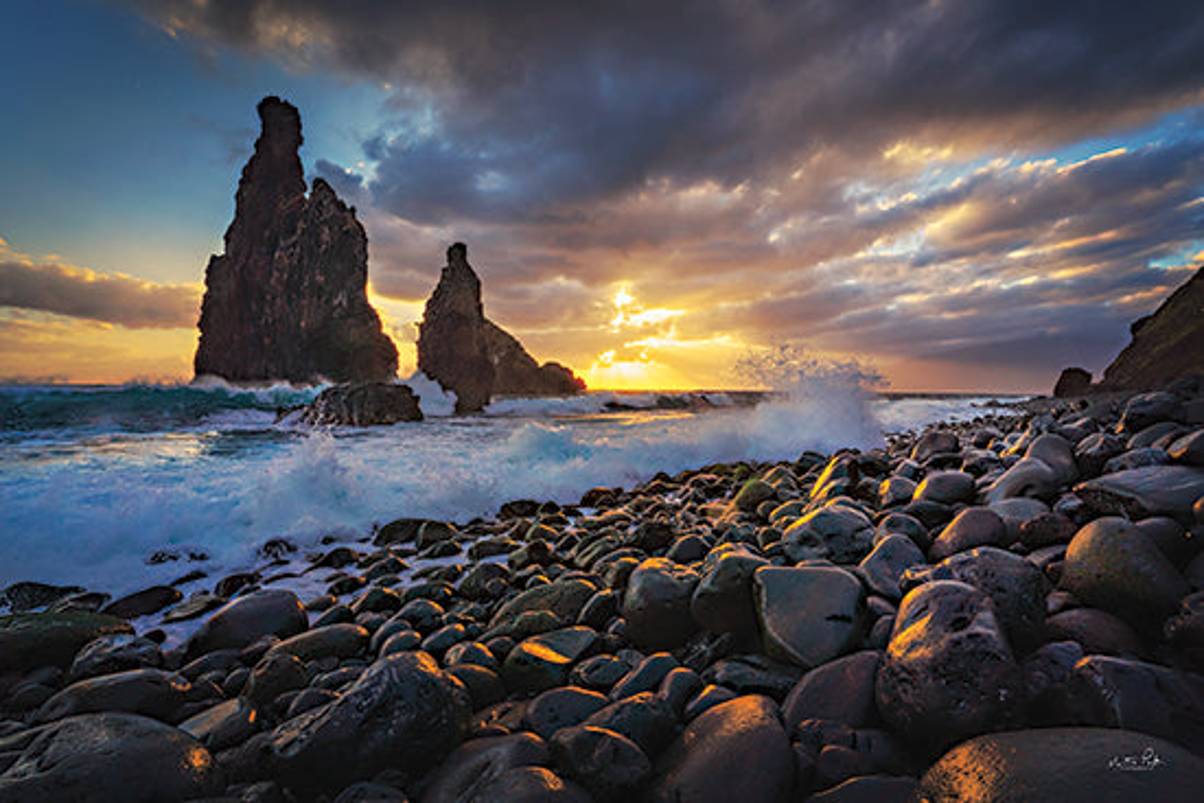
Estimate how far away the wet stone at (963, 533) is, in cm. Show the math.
Opposite edges: (931, 546), (1006, 529)
Physical span ≈ 38.4 cm
Apparent span = √((1006 − 931)² + (546 − 529)²) = 77 px
Focal length ≈ 470 px
Depth = focal length × physical span ÷ apparent span = 470 × 38.4 ÷ 77 = 234.4 cm
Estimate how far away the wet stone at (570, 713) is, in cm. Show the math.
Opposite edges: (528, 729), (601, 693)
Physical span ≈ 32.8 cm
Apparent span = √((601 − 528)² + (729 − 693)²) = 81 px
Depth = focal length × physical span ÷ apparent span = 470 × 32.8 ÷ 81 = 190.3 cm
